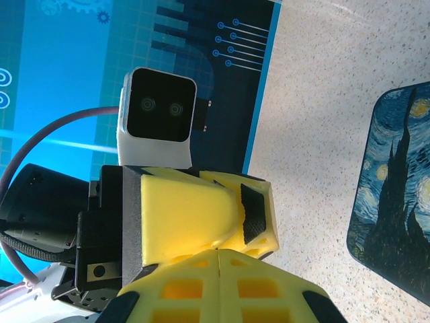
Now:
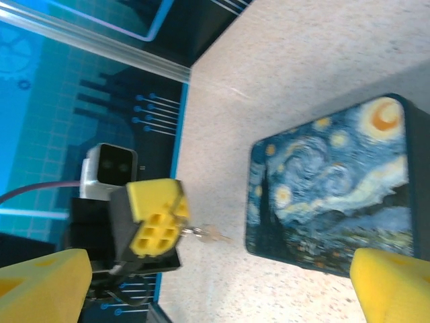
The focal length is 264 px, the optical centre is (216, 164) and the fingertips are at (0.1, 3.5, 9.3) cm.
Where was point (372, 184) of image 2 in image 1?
out of view
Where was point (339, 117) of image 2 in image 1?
out of view
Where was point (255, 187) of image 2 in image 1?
[376, 164]
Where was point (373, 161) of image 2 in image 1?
out of view
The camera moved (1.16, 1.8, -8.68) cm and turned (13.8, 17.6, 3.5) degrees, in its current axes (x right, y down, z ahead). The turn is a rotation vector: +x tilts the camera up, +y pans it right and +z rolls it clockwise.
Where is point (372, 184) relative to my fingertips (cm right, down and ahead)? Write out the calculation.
Same point in image 1: out of view, so can't triangulate
Depth ≈ 18.0 cm
Right of the camera ≈ 10.8 cm
Down from the camera ≈ 1.4 cm
From the fingertips = (right, down, depth) - fingertips = (10.8, 1.4, 18.0) - (0.1, 3.5, 9.3) = (10.7, -2.1, 8.7) cm
Between the fingers? no
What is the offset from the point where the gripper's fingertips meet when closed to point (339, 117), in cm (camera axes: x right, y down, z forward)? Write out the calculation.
Same point in image 1: out of view, so can't triangulate
Depth ≈ 21.4 cm
Right of the camera = (x - centre x) · depth / focal length = (339 - 216) · 21.4 / 264 = 10.0 cm
Down from the camera = (y - centre y) · depth / focal length = (117 - 164) · 21.4 / 264 = -3.8 cm
From the fingertips = (right, down, depth) - fingertips = (10.0, -3.8, 21.4) - (0.1, 3.5, 9.3) = (9.9, -7.3, 12.1) cm
Between the fingers? no
